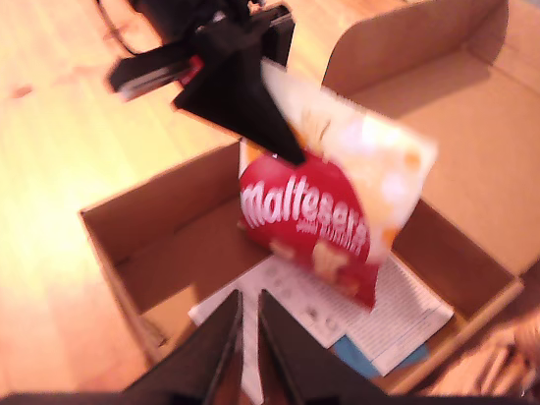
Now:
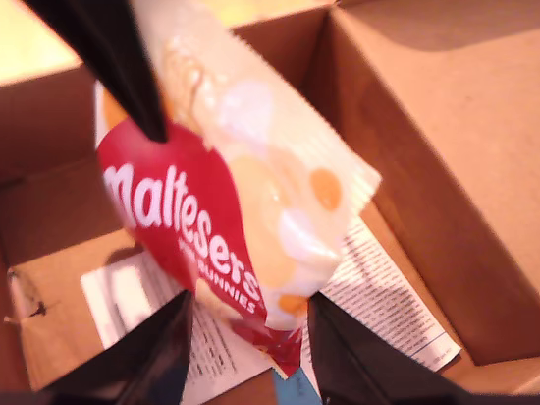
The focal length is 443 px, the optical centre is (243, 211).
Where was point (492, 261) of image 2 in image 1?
[454, 241]
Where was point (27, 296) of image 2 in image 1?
[153, 334]
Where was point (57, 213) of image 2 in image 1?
[159, 275]
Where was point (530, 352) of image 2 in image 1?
[495, 293]
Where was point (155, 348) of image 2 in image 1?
on the gripper
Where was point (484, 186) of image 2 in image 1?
[435, 197]
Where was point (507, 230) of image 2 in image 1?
[456, 219]
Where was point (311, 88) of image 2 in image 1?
hidden
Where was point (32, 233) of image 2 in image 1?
[146, 291]
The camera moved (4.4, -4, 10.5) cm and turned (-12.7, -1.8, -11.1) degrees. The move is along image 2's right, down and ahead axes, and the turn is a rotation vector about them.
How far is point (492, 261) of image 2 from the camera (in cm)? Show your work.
In image 1: (454, 241)
Lens distortion: small
Corrected for the turn = (454, 241) rotated by (12.7, 1.8, 11.1) degrees = (471, 185)
Parallax in y = 185 - 261 = -76 px
Pixels from centre = 185 - 211 = -26 px
Depth = (focal length * move down - pixels from centre * move ahead) / parallax = (443 * (-4) - (-26) * 10.5) / (-76) = (-1772 - (-273)) / (-76) = -1499 / (-76) = 19.7 cm
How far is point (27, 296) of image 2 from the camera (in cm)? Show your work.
In image 1: (153, 334)
Lens distortion: small
Corrected for the turn = (153, 334) rotated by (12.7, 1.8, 11.1) degrees = (158, 216)
Parallax in x = 158 - 27 = 131 px
Pixels from centre = 158 - 243 = -85 px
Depth = (focal length * move right - pixels from centre * move ahead) / parallax = (443 * 4.4 - (-85) * 10.5) / 131 = (1949.2 - (-892.5)) / 131 = 2841.7 / 131 = 21.7 cm
